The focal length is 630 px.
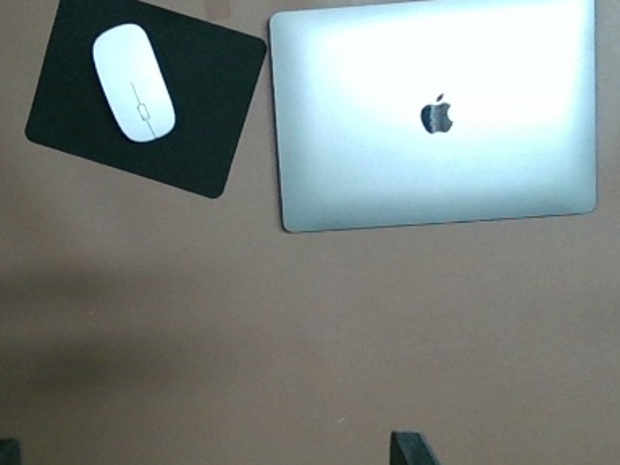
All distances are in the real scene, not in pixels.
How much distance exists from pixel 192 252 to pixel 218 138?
0.117 m

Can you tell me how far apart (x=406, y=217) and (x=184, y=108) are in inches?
9.41

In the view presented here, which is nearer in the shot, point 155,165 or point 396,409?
point 155,165

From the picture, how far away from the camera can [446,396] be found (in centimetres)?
65.5

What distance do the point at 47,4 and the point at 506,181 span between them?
473 millimetres

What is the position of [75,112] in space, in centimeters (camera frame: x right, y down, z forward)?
(-23.0, -11.8, 59.1)

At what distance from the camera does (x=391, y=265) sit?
630 millimetres

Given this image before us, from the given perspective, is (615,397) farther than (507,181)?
Yes

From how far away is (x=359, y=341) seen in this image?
64.1 centimetres

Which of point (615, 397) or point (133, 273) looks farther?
point (615, 397)

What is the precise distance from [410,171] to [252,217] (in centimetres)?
15.9

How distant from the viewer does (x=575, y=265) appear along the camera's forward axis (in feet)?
2.095

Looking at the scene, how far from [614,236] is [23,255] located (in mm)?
586

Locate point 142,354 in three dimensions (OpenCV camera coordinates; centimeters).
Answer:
(-17.2, 12.5, 63.4)

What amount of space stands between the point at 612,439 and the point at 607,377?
67 mm

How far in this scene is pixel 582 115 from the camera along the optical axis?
0.610 metres

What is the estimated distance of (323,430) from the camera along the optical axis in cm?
65.5

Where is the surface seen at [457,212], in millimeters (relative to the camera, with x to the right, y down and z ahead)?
(141, -20, 621)

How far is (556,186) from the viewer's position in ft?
2.038

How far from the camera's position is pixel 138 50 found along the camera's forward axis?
1.862ft

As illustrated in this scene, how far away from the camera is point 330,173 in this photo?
60.9 centimetres
